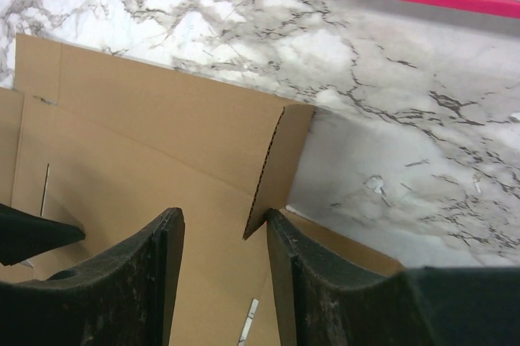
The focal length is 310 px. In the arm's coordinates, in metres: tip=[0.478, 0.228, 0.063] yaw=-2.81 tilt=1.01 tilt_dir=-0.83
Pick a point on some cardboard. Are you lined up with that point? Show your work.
Cardboard: pixel (142, 138)
Where the gripper would land if lowered vertically: (266, 207)
Gap right in the picture ≈ -0.106 m
Gap up in the picture ≈ 0.049 m
Picture right, in the arm's axes = (cos(yaw), sin(yaw)) = (cos(-2.81), sin(-2.81)) = (-0.946, -0.326)
Picture up, in the arm's axes = (-sin(yaw), cos(yaw)) = (0.326, -0.946)
Move = gap right × picture right + gap up × picture up = -0.106 × (-0.946, -0.326) + 0.049 × (0.326, -0.946) = (0.116, -0.012) m
New position = tip + move = (0.478, 0.228) + (0.116, -0.012) = (0.594, 0.216) m
Length of the move = √(0.116² + (-0.012)²) = 0.117 m
Lined up (within 0.02 m)? 0.117 ≥ 0.02, so no
